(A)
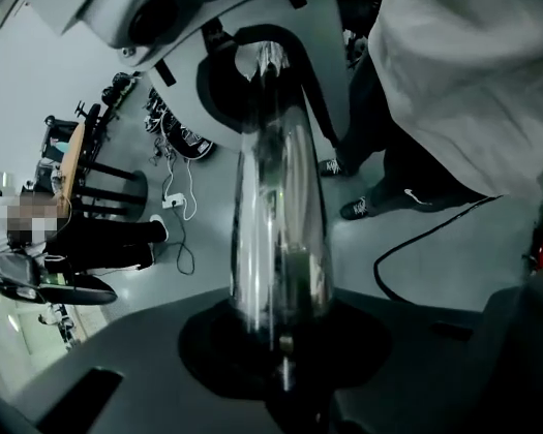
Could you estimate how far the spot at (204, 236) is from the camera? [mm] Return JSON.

{"value_mm": 1108}

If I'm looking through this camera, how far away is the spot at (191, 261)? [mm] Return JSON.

{"value_mm": 1131}

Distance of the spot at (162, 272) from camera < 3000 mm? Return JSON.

{"value": true}

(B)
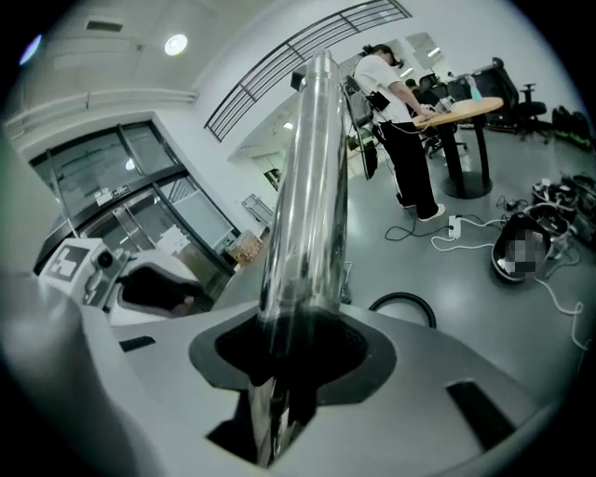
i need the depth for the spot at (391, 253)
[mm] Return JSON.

{"value_mm": 1021}

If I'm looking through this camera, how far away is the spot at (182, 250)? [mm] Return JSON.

{"value_mm": 2243}

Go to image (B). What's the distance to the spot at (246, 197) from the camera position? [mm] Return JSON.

{"value_mm": 3784}

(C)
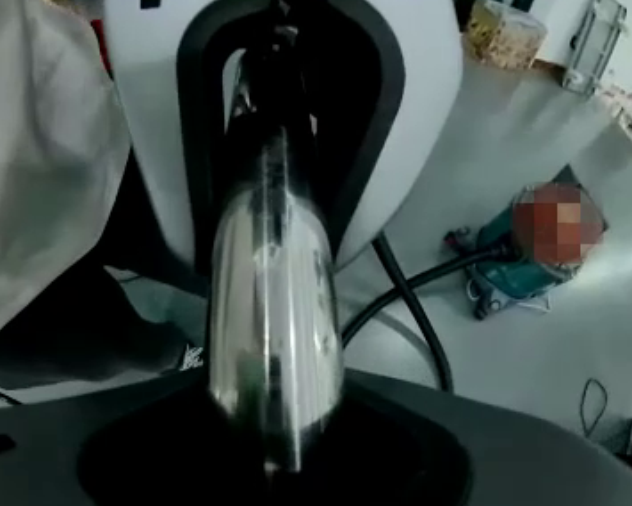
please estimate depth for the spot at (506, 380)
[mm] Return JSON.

{"value_mm": 883}

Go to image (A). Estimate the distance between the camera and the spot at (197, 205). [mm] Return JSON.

{"value_mm": 1139}

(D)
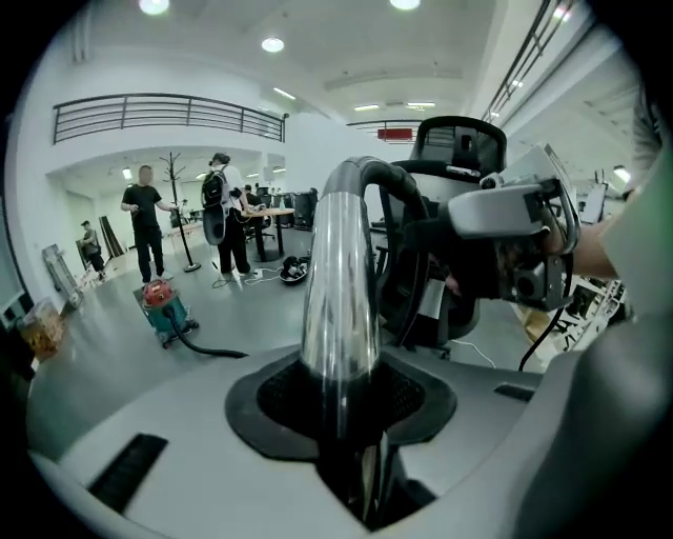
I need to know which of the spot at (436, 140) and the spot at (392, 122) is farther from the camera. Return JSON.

{"value": "spot at (392, 122)"}

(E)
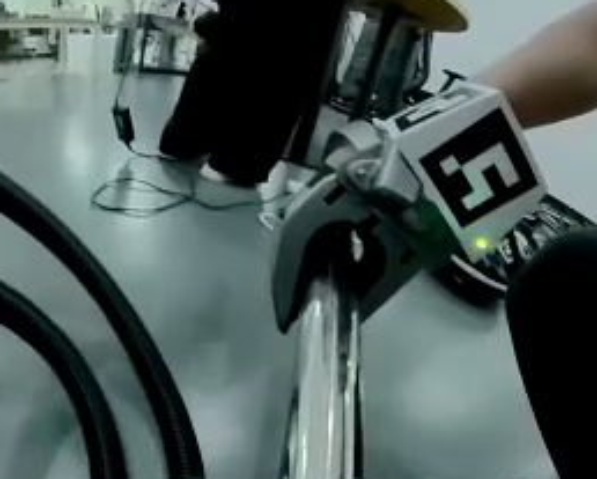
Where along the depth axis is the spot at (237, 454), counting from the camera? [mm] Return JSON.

{"value_mm": 364}

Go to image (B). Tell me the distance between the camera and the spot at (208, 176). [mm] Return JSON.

{"value_mm": 2947}

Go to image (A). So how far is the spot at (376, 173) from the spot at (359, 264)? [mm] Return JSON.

{"value_mm": 575}

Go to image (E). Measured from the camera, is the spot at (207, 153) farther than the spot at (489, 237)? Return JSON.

{"value": true}

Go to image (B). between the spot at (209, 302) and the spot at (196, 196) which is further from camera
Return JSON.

{"value": "spot at (196, 196)"}

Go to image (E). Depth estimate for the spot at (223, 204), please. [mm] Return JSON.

{"value_mm": 944}

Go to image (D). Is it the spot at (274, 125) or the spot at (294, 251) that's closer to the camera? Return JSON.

{"value": "spot at (294, 251)"}

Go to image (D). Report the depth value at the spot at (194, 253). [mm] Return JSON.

{"value_mm": 2734}

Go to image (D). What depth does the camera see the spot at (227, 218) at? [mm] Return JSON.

{"value_mm": 1668}

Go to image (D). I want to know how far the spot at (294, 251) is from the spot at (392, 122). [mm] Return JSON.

{"value_mm": 5637}

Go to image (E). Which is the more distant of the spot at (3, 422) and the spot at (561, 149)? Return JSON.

{"value": "spot at (561, 149)"}

